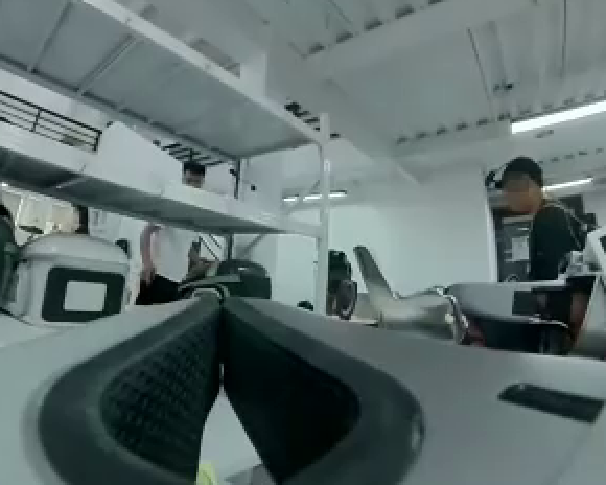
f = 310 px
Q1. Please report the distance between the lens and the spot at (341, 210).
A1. The spot at (341, 210) sits about 5.477 m away.

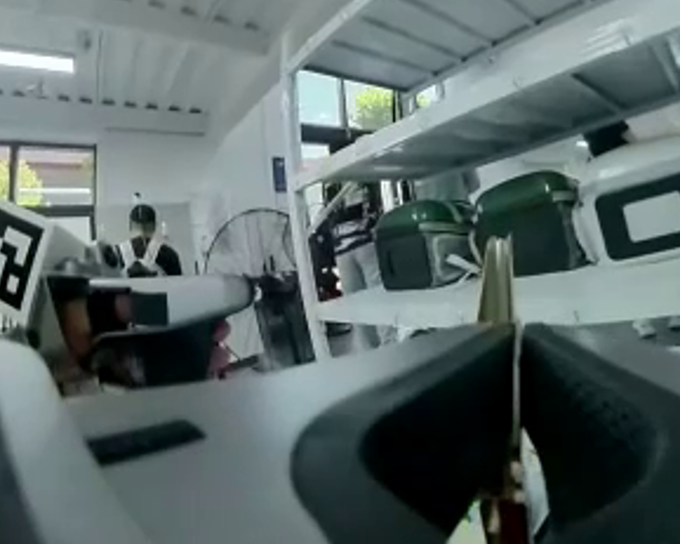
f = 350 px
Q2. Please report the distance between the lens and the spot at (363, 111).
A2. The spot at (363, 111) sits about 5.242 m away.

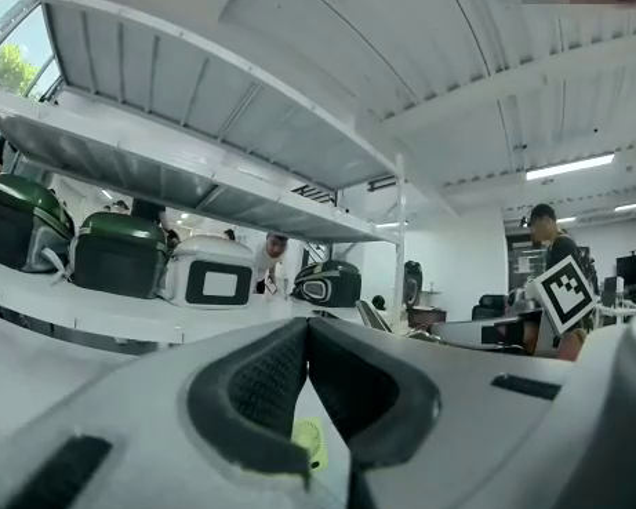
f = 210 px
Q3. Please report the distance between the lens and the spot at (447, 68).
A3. The spot at (447, 68) sits about 1.172 m away.

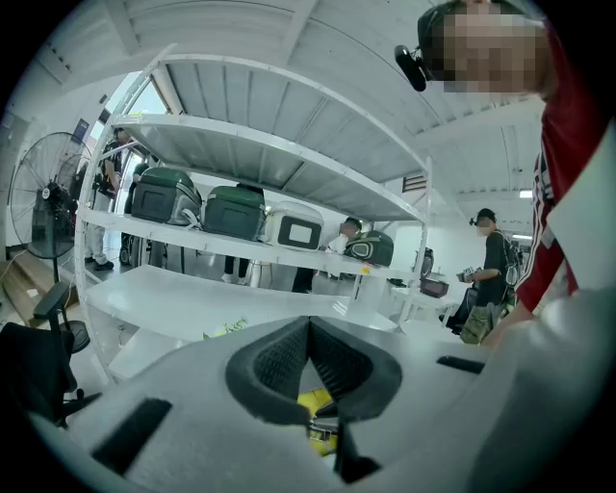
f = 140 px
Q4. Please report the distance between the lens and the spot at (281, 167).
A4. The spot at (281, 167) sits about 0.709 m away.

